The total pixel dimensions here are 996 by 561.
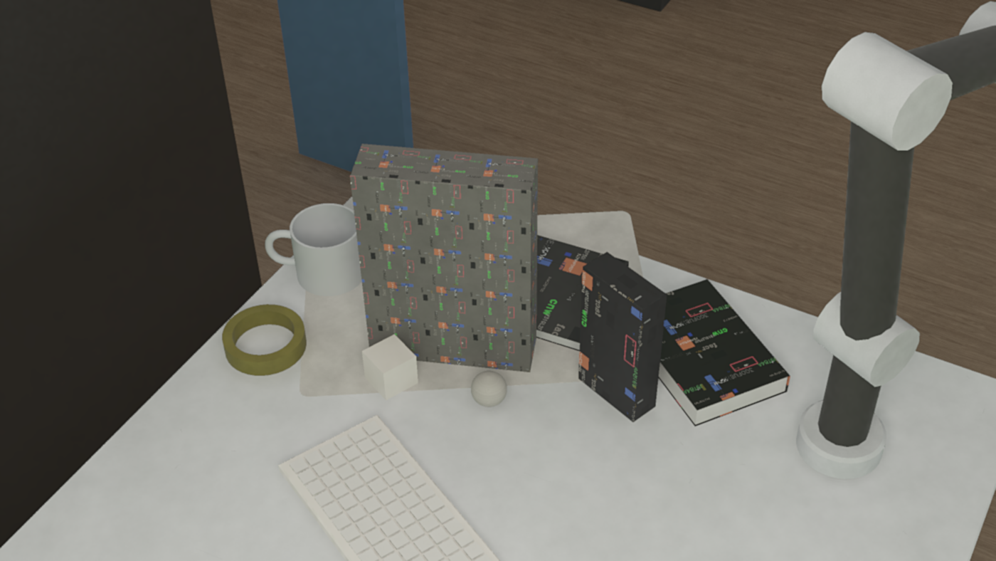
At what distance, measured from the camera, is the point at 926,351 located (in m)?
2.741

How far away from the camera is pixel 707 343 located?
1.612m

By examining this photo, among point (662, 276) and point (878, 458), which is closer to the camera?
point (878, 458)

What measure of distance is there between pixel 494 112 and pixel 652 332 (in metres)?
1.965

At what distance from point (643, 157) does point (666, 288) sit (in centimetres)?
153.9

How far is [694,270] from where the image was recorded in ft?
9.610

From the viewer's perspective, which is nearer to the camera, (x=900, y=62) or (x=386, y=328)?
(x=900, y=62)

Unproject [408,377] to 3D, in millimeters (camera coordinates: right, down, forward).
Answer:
(-106, 116, 1592)

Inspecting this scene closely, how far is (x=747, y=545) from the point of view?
1430 millimetres

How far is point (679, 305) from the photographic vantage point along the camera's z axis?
65.41 inches

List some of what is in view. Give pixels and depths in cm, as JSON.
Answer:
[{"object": "ball", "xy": [489, 389], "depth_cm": 155.1}]

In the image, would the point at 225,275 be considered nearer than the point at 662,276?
No

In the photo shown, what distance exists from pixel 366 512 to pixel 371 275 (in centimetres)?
27.5

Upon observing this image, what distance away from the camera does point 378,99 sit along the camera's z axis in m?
2.996

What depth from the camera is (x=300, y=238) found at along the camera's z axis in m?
1.740

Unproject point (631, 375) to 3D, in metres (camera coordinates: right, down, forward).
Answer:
(0.151, 0.107, 1.513)

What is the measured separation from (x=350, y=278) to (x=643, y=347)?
43.1 centimetres

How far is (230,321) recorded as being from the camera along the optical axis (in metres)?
1.657
